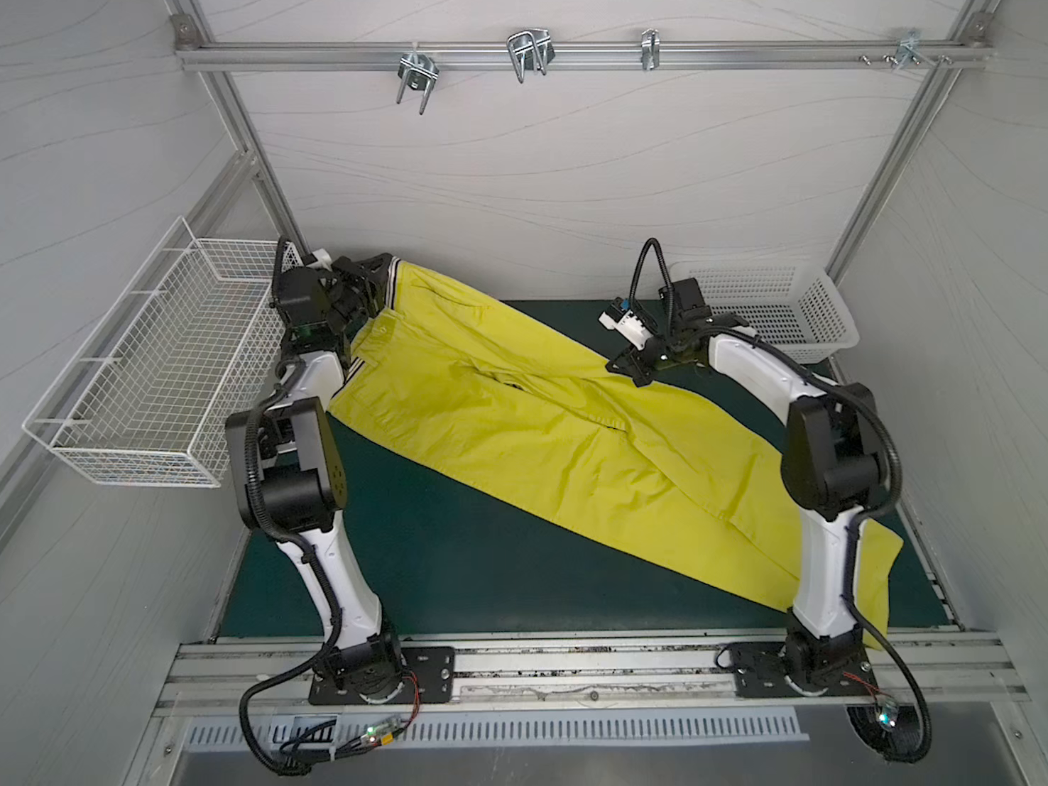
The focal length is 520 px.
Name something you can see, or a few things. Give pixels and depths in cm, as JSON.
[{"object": "horizontal aluminium top rail", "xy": [866, 50], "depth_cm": 79.6}]
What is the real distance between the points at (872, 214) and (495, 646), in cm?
105.9
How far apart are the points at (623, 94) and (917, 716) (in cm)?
103.5
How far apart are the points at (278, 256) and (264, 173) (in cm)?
33.9
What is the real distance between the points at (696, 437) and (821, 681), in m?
0.429
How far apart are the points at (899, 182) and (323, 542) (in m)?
1.131
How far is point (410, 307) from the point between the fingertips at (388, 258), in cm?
9.4
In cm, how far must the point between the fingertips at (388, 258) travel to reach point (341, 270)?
10.9
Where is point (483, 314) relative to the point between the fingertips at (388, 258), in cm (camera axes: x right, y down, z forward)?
16.5, 9.7, 1.3
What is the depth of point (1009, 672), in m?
0.762
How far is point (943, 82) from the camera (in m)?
0.852
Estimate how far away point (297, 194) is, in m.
1.086
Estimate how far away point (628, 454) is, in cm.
98.3
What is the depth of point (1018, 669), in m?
0.763
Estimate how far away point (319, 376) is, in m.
0.666
